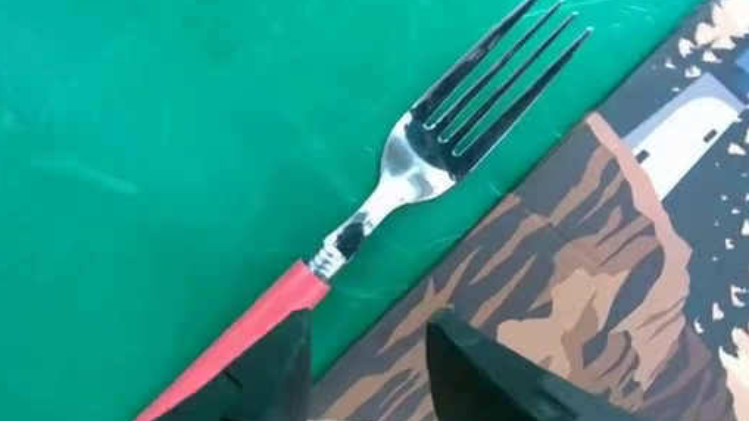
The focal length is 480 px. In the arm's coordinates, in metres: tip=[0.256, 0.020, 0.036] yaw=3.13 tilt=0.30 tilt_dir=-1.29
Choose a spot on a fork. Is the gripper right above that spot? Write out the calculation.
Fork: pixel (380, 214)
Where the gripper would land: (379, 305)
Error right in the image ≈ 0.000 m
Error up in the image ≈ 0.028 m
Image right, in the arm's axes = (cos(yaw), sin(yaw)) = (cos(3.13), sin(3.13)) = (-1.000, 0.012)
Image up, in the arm's axes = (-sin(yaw), cos(yaw)) = (-0.012, -1.000)
Move = error right × image right + error up × image up = 0.000 × (-1.000, 0.012) + 0.028 × (-0.012, -1.000) = (0.000, -0.028) m
Target = tip + move = (0.256, 0.020) + (0.000, -0.028) = (0.256, -0.008) m
Length of the move = √(0.000² + (-0.028)²) = 0.028 m
Lined up (within 0.02 m)? 0.028 ≥ 0.02, so no
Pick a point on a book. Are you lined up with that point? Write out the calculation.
Book: pixel (602, 258)
Where the gripper would land: (379, 305)
Error right in the image ≈ 0.065 m
Error up in the image ≈ 0.016 m
Image right, in the arm's axes = (cos(yaw), sin(yaw)) = (cos(3.13), sin(3.13)) = (-1.000, 0.012)
Image up, in the arm's axes = (-sin(yaw), cos(yaw)) = (-0.012, -1.000)
Move = error right × image right + error up × image up = 0.065 × (-1.000, 0.012) + 0.016 × (-0.012, -1.000) = (-0.065, -0.015) m
Target = tip + move = (0.256, 0.020) + (-0.065, -0.015) = (0.191, 0.005) m
Length of the move = √((-0.065)² + (-0.015)²) = 0.067 m
Lined up (within 0.02 m)? 0.067 ≥ 0.02, so no
